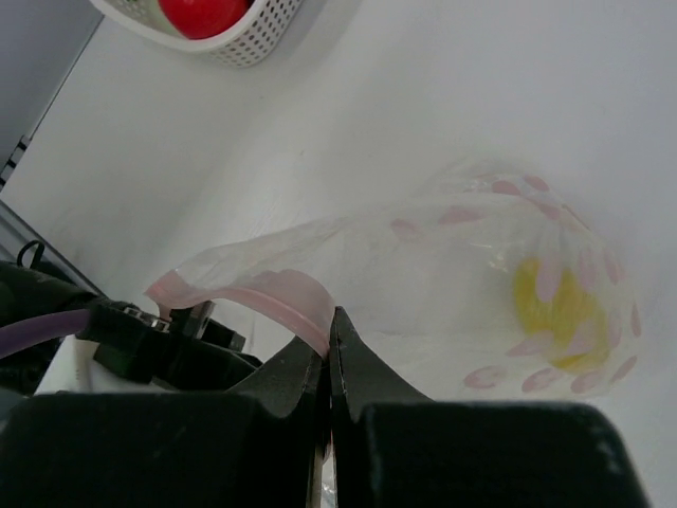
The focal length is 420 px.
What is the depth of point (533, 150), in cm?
39.1
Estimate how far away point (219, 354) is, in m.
0.176
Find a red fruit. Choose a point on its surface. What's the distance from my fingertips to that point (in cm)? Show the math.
Where the fingertips would meet: pixel (328, 314), depth: about 14.9 cm
Red fruit: pixel (196, 18), depth: about 38.3 cm
Forward = object depth - fingertip depth = 38.3 - 14.9 = 23.4 cm
Right of the fingertips: about -12.9 cm
Down from the fingertips: about -24.3 cm
Distance = sqrt(forward^2 + right^2 + down^2) = sqrt(23.4^2 + (-12.9)^2 + (-24.3)^2) = 36.1 cm
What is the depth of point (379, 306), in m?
0.414
